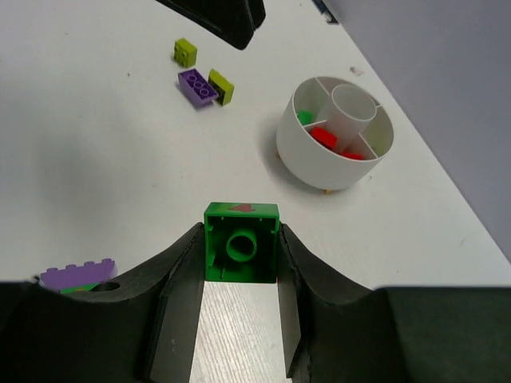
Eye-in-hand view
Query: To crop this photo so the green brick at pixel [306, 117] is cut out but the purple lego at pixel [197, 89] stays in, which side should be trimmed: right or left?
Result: right
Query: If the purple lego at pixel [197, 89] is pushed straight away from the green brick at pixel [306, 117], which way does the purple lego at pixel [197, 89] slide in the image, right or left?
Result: left
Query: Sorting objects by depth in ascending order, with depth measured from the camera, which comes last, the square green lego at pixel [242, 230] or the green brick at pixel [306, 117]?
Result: the green brick
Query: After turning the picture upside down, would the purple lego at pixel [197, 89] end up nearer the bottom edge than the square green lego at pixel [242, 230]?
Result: yes
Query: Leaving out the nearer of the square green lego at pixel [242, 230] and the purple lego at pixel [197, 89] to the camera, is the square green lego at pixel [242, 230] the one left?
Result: no
